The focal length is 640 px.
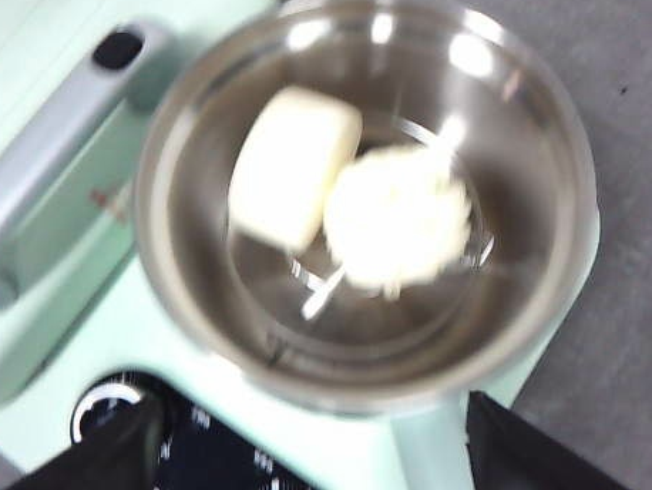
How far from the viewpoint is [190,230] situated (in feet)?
0.784

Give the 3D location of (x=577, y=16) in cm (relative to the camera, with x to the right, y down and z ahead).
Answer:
(15.2, -13.8, 39.8)

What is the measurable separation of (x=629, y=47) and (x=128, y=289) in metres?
0.319

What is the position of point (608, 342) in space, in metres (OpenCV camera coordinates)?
(0.148, 0.051, 0.341)

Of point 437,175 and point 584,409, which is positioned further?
point 584,409

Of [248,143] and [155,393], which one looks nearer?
[248,143]

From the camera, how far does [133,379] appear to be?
0.922 ft

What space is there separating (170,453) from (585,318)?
0.223 meters

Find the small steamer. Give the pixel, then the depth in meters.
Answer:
(362, 193), 0.230 meters

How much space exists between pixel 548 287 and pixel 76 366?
208 millimetres

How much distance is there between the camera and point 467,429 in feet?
0.395

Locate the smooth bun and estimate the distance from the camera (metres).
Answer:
(292, 164), 0.236 metres

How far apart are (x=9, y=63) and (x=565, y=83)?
11.86 inches

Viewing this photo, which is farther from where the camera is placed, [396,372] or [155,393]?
[155,393]

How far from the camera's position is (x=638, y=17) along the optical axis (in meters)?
0.395

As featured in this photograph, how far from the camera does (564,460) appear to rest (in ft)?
0.303

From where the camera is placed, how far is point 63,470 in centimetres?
9.0

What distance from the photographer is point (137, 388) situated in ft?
0.896

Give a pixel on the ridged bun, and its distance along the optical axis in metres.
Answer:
(399,220), 0.227 metres

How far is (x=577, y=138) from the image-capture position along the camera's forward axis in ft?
0.698
